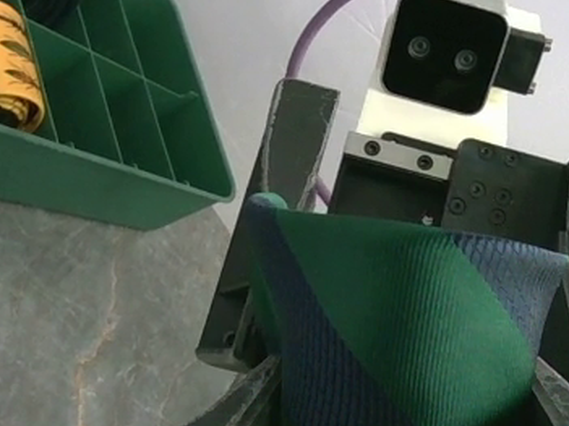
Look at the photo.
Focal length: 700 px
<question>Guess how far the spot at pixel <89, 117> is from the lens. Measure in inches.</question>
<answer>roughly 22.6in</answer>
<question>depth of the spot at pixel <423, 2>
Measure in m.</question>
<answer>roughly 0.253m</answer>
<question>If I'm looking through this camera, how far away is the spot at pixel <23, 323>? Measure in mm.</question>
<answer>roughly 495mm</answer>
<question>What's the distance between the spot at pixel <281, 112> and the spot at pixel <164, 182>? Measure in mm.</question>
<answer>roughly 324mm</answer>
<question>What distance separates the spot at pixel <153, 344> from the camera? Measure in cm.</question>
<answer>roughly 59.1cm</answer>
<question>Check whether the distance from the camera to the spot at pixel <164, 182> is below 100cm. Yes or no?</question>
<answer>yes</answer>
